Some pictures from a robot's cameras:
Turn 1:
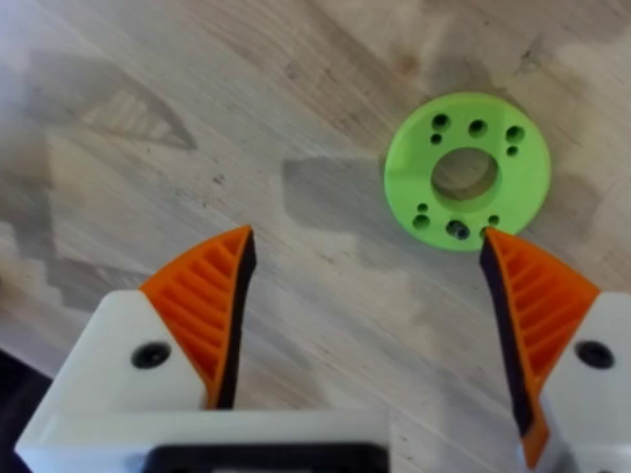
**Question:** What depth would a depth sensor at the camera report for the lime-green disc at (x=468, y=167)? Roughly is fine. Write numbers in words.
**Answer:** Two hundred seventy-five millimetres.

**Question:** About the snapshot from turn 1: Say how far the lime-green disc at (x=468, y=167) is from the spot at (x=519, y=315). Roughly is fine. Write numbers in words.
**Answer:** One hundred sixty-three millimetres.

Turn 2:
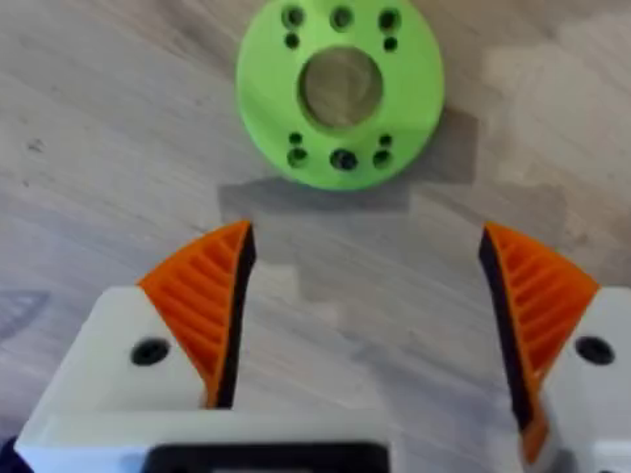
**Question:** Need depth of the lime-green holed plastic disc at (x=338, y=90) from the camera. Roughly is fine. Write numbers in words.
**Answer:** Two hundred twenty-seven millimetres.

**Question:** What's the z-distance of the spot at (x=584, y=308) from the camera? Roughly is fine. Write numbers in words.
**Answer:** One hundred twenty millimetres.

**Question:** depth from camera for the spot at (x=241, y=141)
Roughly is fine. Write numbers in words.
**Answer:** Two hundred forty-one millimetres.

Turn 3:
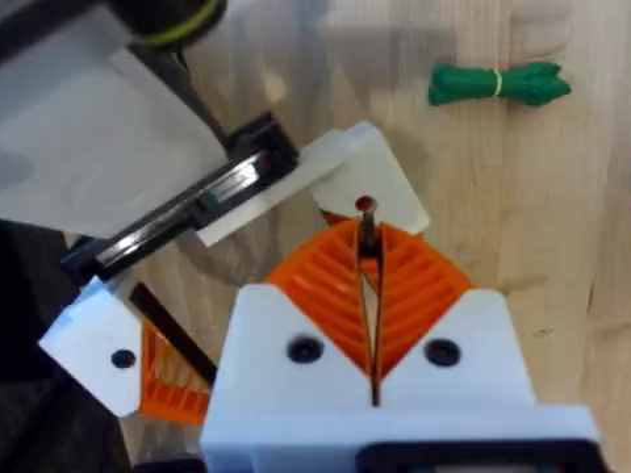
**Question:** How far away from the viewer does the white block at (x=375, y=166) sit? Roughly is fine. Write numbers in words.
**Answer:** Two hundred ten millimetres.

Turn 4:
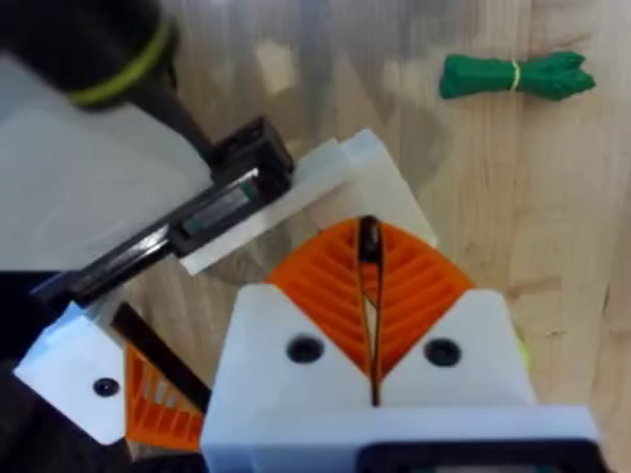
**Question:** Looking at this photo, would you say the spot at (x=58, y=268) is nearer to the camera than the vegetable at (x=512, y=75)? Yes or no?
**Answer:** Yes.

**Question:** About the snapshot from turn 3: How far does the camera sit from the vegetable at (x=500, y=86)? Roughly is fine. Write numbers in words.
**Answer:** Three hundred forty-one millimetres.

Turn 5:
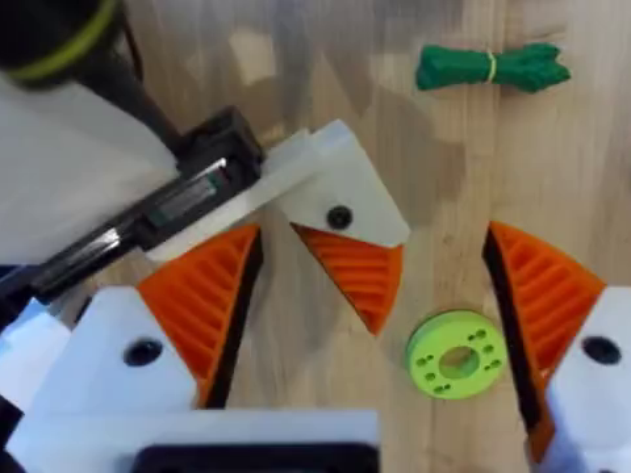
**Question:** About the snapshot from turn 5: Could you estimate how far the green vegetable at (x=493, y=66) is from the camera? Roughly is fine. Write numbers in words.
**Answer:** Three hundred fourteen millimetres.

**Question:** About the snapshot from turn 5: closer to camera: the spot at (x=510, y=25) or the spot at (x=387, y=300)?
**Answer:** The spot at (x=387, y=300).

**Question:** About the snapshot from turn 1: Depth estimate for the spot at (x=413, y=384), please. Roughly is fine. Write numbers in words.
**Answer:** Three hundred fifty-five millimetres.

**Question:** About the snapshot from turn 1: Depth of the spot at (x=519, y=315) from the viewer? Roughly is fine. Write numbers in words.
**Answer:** One hundred twenty-eight millimetres.

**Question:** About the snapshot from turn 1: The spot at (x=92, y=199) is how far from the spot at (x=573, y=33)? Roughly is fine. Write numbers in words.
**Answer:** Three hundred seven millimetres.

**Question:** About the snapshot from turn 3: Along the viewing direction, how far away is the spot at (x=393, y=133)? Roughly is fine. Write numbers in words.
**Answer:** Three hundred seventy-eight millimetres.

